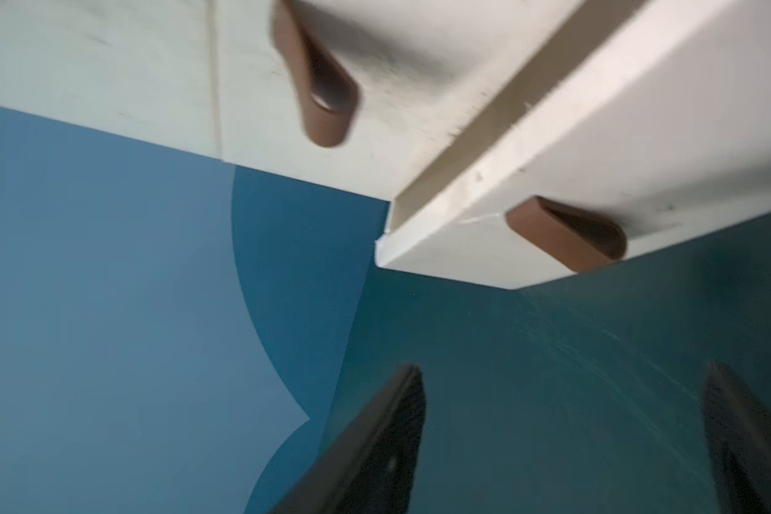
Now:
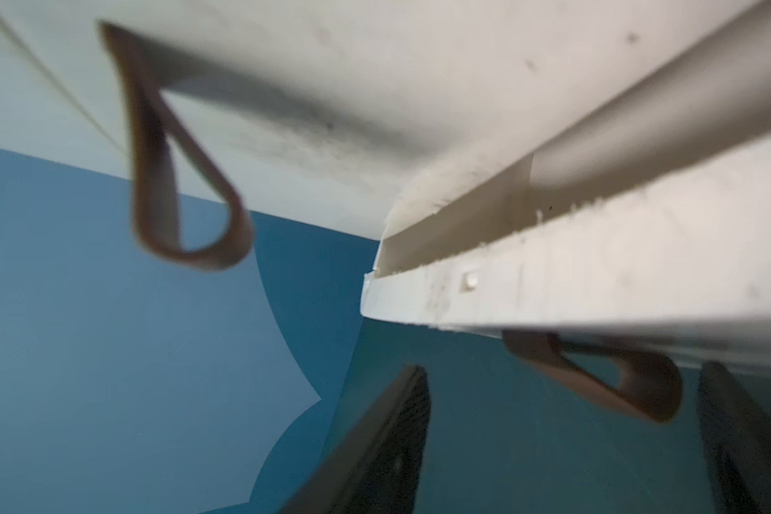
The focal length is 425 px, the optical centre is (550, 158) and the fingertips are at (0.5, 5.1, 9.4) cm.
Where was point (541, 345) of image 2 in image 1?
[532, 206]
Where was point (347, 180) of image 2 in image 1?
[388, 117]
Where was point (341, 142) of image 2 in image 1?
[396, 75]
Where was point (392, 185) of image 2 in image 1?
[421, 116]
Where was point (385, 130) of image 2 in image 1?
[429, 60]
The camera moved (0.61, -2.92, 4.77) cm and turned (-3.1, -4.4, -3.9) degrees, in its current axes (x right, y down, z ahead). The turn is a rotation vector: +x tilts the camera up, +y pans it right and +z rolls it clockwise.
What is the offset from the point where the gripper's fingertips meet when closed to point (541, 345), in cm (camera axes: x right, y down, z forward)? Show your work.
Match in image 1: (532, 206)
Lens distortion: small
Without the rotation = (532, 206) rotated by (3.1, 4.4, 3.9) degrees = (562, 183)
Parallax in y = 183 - 345 = -162 px
Pixels from centre = 183 - 158 = 25 px
Depth = (focal length * move down - pixels from centre * move ahead) / parallax = (425 * (-2.92) - 25 * 4.77) / (-162) = (-1241 - 119.25) / (-162) = -1360.25 / (-162) = 8.4 cm
Right of the camera ~ -0.2 cm
Down from the camera ~ 3.4 cm
Offset = (right, down, depth) - fingertips = (-0.2, 3.4, 8.4) - (0.5, 5.1, 9.4) = (-0.7, -1.7, -1.0) cm
Between the fingers? no
